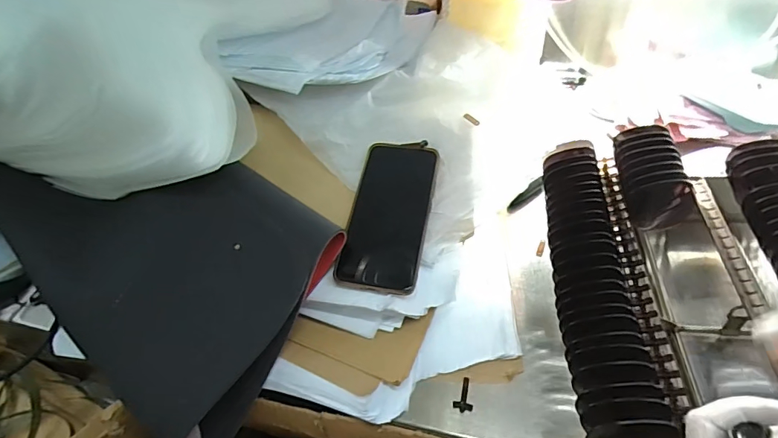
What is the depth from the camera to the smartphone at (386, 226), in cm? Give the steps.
Edges: (402, 144), (373, 291)
Real span parallel to the image plane ≈ 14.7 cm
Span in the image = sqrt((402 - 373)^2 + (291 - 144)^2) = 150 px
Focal length ≈ 450 px
Depth = focal length * real span / span in the image = 450 * 14.7 / 150 = 44.1 cm
